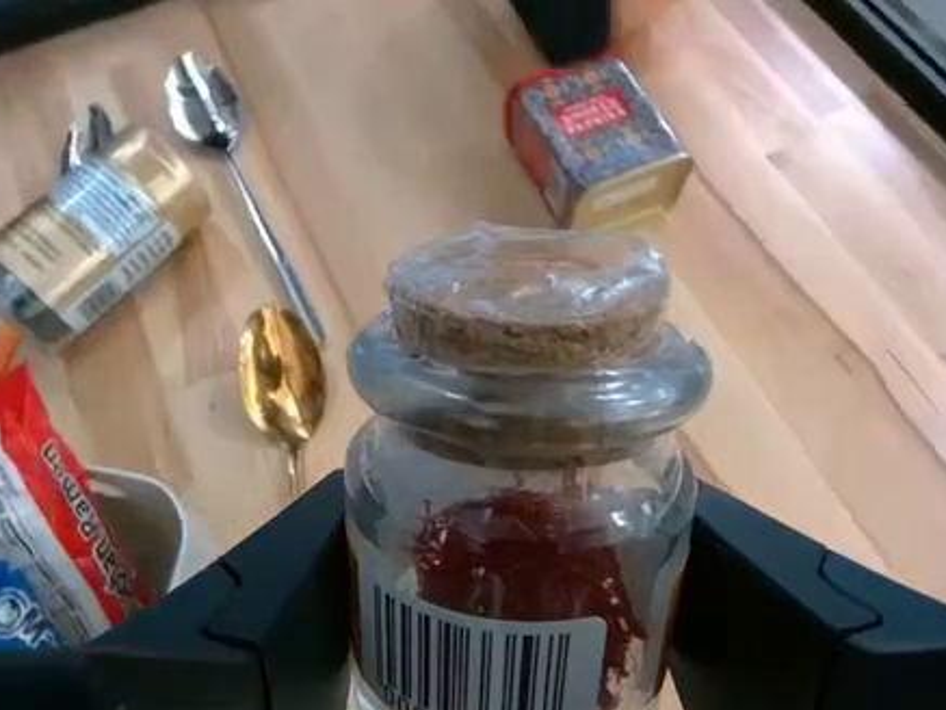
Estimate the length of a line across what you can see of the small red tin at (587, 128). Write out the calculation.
Actual size: about 9.9 cm
Edge pixels: (553, 70), (649, 232)
Size in pixels = sqrt((649 - 553)^2 + (232 - 70)^2) = 188 px
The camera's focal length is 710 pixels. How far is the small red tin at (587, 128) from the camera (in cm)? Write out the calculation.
Depth = focal length * actual size / size in pixels = 710 * 9.9 / 188 = 37.4 cm
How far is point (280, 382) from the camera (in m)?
0.324
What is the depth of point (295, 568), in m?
0.074
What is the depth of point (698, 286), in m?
0.366
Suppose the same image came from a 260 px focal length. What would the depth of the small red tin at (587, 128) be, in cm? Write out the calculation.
Depth = focal length * actual size / size in pixels = 260 * 9.9 / 188 = 13.7 cm
